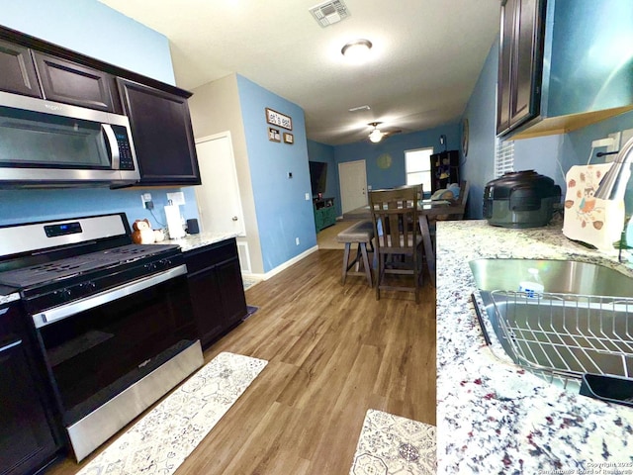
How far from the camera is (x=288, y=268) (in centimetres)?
390

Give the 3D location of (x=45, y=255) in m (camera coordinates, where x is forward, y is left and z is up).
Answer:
(1.49, 1.57, -0.11)

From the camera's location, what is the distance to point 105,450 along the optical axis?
1282 millimetres

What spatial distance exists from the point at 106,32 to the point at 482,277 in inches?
114

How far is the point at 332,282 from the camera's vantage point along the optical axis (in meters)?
3.18

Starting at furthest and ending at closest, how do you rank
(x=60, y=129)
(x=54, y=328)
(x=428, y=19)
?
(x=428, y=19) > (x=60, y=129) > (x=54, y=328)

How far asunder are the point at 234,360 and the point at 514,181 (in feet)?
7.10

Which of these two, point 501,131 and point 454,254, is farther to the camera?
point 501,131

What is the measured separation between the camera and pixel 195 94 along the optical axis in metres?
3.38

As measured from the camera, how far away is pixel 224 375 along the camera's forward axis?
1.73 m

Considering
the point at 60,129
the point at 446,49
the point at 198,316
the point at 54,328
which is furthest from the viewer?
the point at 446,49

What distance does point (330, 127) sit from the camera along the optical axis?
20.1ft

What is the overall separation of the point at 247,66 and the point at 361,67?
138 centimetres

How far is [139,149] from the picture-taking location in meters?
1.81

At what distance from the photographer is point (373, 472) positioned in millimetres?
1079

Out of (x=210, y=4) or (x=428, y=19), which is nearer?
(x=210, y=4)

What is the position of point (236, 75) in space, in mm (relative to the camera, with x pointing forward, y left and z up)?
(3090, 956, 1942)

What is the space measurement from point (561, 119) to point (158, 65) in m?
2.86

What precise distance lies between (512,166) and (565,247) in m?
1.71

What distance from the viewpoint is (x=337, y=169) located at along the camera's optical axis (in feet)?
29.8

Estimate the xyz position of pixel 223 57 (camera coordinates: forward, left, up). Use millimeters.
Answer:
(2725, 990, 1901)

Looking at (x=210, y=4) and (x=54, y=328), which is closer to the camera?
(x=54, y=328)

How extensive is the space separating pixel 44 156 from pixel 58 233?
18.8 inches
